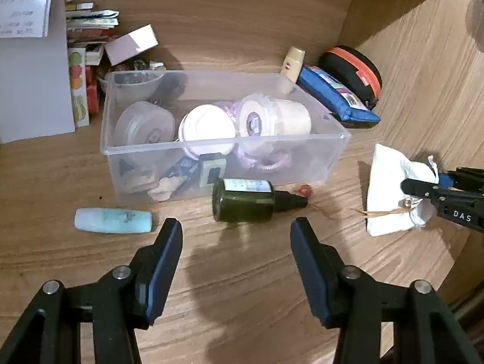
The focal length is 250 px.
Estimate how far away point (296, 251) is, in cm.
10.5
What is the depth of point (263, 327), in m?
0.164
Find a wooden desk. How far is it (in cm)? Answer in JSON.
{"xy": [238, 305], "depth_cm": 17.6}
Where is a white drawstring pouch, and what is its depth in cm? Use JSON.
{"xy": [388, 178], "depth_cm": 26.2}
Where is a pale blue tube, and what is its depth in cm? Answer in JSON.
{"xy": [113, 221], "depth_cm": 19.5}
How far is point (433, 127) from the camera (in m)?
0.367
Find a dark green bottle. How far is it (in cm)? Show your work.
Pixel: (244, 200)
Endpoints: (260, 180), (260, 222)
Apparent size = 222 - 180 = 42 px
Real size ≈ 4.0 cm
Depth = focal length · real size / apparent size = 250 · 4.0 / 42 = 23.8 cm
